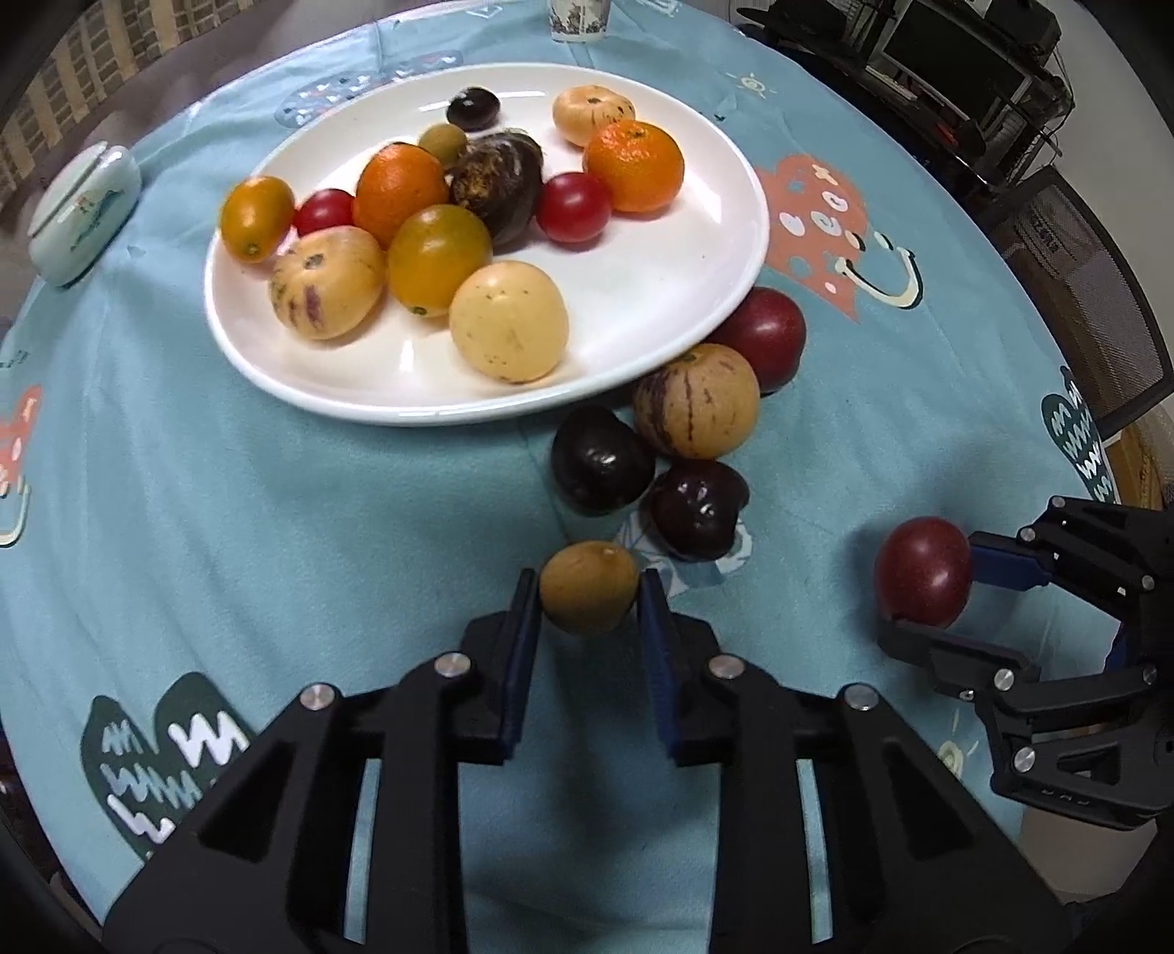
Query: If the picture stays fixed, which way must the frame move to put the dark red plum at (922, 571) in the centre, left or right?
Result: right
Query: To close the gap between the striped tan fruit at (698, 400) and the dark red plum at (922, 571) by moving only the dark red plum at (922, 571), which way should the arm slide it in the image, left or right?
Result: left
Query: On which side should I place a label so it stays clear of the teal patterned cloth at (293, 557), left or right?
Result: right
